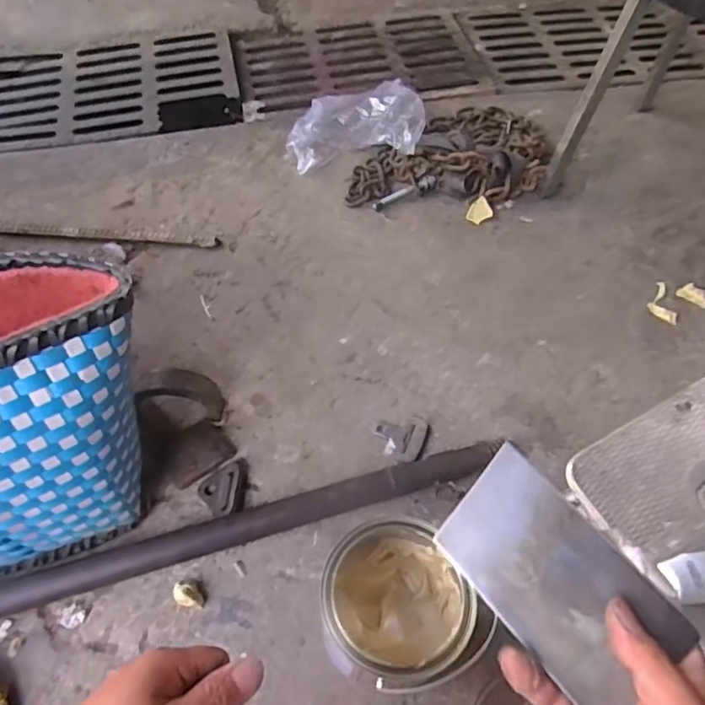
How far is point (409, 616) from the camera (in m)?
0.578
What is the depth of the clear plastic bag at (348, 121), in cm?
121.7
